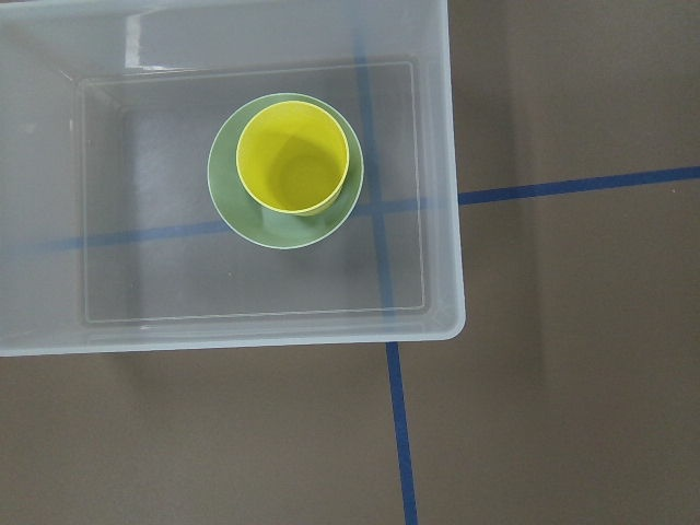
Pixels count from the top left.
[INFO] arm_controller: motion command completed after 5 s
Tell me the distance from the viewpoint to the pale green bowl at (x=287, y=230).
40.4 cm.
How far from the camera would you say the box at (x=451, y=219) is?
32.5 cm.
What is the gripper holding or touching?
Nothing; no gripper is visible
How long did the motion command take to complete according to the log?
The motion command took 5 s to complete.
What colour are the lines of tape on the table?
Blue
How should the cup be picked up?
Gently, by its rim
